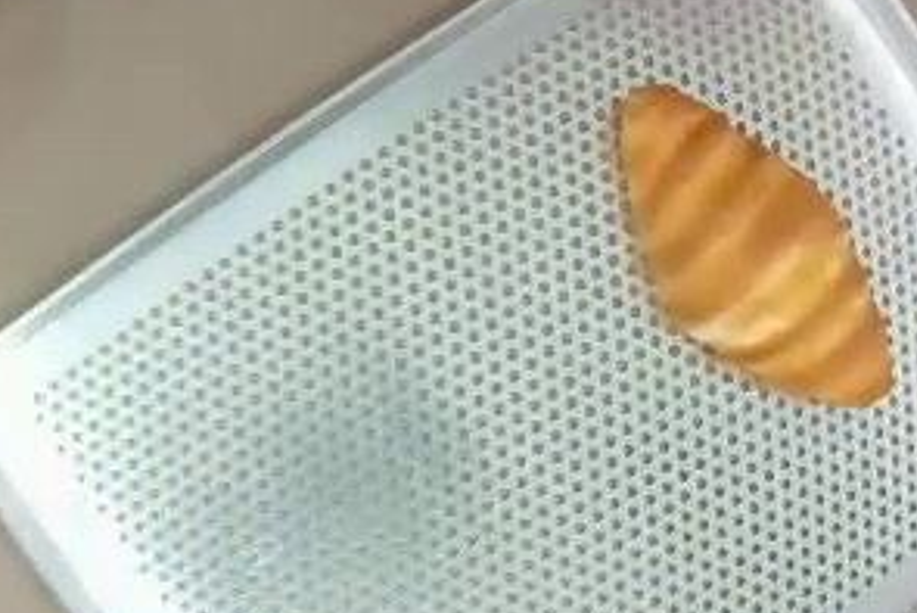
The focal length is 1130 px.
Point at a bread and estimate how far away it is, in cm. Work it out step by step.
Location: (750, 262)
Edge pixels: (689, 335), (806, 181)
Size in pixels = √((806 - 689)² + (335 - 181)²) = 193 px
Real size ≈ 7.1 cm
Depth = focal length × real size / size in pixels = 1130 × 7.1 / 193 = 41.6 cm
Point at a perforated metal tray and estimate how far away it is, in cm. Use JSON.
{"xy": [365, 458], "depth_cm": 42.5}
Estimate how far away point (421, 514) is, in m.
0.426
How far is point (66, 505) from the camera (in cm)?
42.2
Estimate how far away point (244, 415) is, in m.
0.423
